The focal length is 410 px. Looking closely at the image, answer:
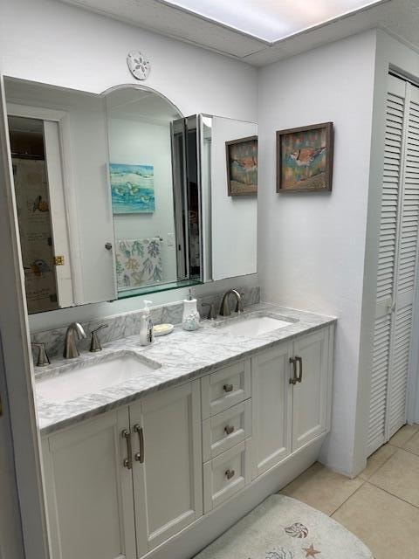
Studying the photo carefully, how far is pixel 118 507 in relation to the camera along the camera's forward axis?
1409 millimetres

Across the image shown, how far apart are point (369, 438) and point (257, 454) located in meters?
0.90

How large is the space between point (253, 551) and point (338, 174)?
184 centimetres

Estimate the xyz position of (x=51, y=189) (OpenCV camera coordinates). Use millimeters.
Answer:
(-628, -360, 1618)

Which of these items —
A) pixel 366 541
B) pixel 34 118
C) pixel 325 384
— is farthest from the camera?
pixel 325 384

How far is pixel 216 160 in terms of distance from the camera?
220 cm

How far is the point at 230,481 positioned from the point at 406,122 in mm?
2051

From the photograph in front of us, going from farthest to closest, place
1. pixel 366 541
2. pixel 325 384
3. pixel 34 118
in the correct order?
pixel 325 384 → pixel 366 541 → pixel 34 118

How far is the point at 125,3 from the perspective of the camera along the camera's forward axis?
5.29 ft

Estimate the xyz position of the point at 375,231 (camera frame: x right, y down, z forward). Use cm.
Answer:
(86, -25, 211)

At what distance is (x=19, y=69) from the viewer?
1515 mm

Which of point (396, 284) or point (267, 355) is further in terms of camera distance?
point (396, 284)

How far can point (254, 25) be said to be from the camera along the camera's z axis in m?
1.89

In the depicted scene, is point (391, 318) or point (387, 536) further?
point (391, 318)

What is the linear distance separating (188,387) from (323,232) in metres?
1.18

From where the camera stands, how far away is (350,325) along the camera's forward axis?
7.14 ft

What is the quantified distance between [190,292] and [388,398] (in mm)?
1418

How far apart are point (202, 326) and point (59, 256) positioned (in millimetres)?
834

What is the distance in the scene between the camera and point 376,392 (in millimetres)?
2420

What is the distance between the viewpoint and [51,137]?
1.60 metres

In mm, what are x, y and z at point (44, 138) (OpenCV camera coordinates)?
(-639, -548, 1578)

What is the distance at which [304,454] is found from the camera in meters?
2.28

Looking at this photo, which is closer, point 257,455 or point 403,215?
point 257,455
